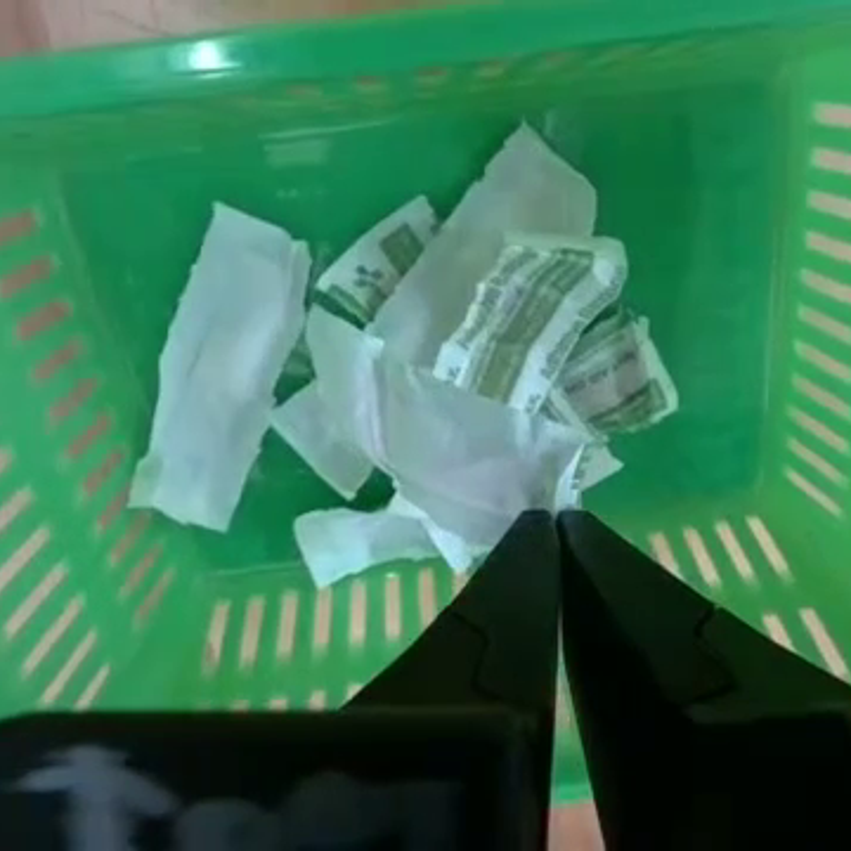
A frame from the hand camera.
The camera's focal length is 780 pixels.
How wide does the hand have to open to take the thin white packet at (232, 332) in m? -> 0.019
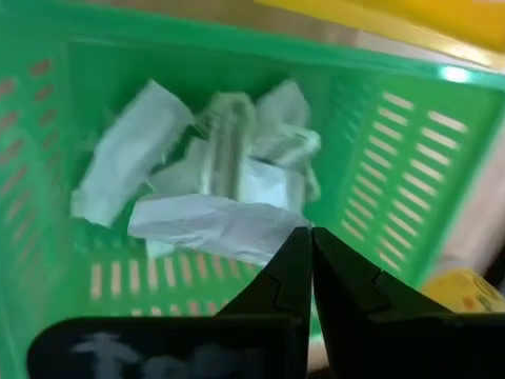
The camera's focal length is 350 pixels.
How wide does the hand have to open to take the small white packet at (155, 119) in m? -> 0.020
